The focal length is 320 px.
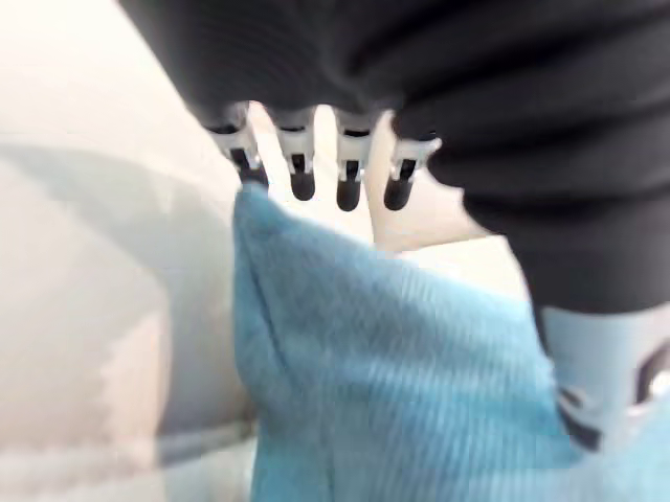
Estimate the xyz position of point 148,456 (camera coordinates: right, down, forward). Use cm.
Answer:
(-6.9, 7.0, 11.2)

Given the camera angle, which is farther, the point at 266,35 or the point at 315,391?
the point at 315,391

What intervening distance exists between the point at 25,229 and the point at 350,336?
0.114 metres

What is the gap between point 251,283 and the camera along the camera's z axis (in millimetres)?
146

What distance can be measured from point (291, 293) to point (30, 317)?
8.4 centimetres

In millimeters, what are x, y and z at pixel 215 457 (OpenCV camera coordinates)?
(-55, 85, 136)

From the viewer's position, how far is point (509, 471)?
100 millimetres

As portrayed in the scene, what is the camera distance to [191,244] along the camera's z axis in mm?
157

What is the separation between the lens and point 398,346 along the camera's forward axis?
12.5 cm

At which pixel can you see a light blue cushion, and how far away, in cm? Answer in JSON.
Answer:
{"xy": [398, 366], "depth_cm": 12.1}

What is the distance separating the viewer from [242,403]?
6.26 inches

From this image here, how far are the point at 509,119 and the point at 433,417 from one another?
0.099 metres

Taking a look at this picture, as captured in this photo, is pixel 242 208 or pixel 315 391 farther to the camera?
pixel 242 208

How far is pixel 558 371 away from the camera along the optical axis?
7.7 centimetres

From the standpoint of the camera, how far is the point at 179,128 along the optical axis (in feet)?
0.569

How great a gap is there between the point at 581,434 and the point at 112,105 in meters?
0.208

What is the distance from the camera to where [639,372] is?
0.219ft

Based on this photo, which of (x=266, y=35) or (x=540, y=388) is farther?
(x=540, y=388)
